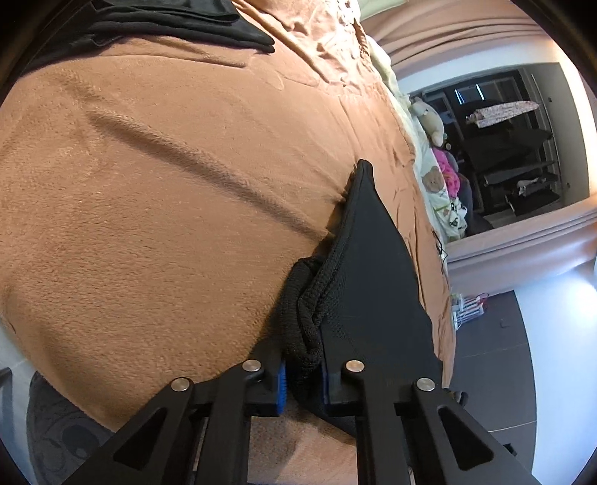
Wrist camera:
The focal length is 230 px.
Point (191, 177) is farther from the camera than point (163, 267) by 2.2 cm.
